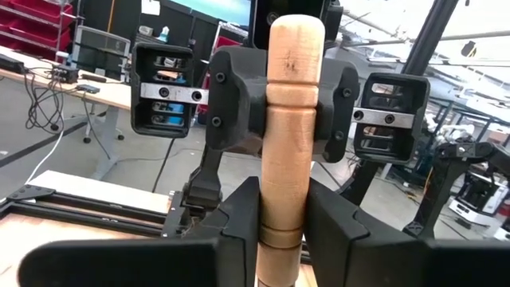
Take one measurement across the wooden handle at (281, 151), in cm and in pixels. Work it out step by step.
Actual size ≈ 1.7 cm
Endpoints: (262, 149), (311, 154)
Size in the image = √((311 − 262)² + (154 − 149)²) = 49 px
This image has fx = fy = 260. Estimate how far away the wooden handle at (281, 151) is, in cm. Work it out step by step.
Distance = focal length × actual size / size in the image = 260 × 1.7 / 49 = 9.0 cm
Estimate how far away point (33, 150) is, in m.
2.294
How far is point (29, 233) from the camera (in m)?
0.493
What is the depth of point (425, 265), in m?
0.036
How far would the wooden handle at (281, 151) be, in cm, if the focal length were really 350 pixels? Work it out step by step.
Distance = focal length × actual size / size in the image = 350 × 1.7 / 49 = 12.1 cm
